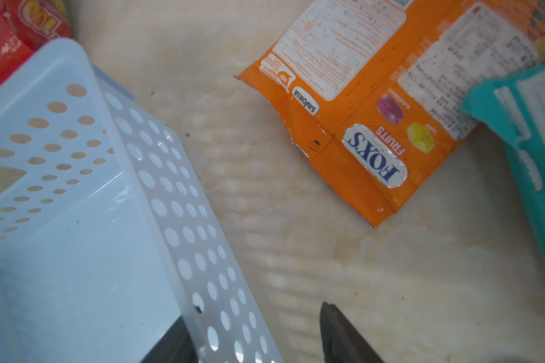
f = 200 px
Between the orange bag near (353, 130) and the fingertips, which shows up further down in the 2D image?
the fingertips

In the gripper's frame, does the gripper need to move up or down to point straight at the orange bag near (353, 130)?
up

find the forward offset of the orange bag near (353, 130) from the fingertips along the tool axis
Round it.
about 7 cm

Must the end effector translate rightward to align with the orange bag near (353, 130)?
yes

